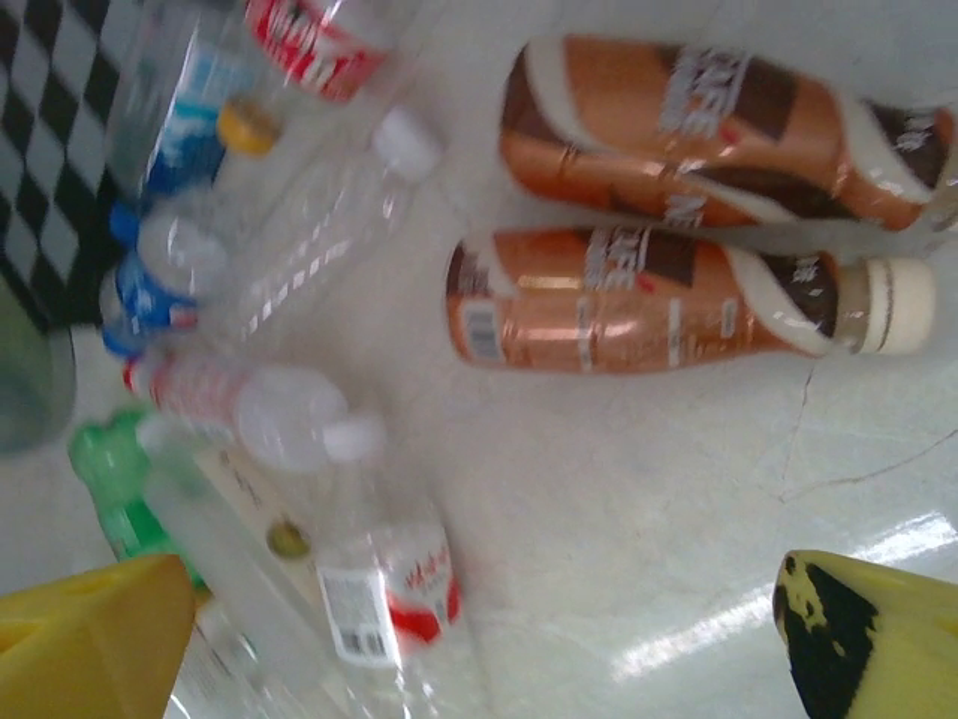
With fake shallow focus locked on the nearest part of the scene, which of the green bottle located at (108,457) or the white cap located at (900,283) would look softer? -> the green bottle
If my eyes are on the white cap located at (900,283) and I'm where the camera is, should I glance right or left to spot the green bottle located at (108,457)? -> left
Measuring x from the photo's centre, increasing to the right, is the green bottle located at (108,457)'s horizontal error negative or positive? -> negative
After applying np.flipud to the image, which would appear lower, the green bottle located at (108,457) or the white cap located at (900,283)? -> the white cap
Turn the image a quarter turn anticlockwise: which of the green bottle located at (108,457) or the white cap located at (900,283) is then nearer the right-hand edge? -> the green bottle
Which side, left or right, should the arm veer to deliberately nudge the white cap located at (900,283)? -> right
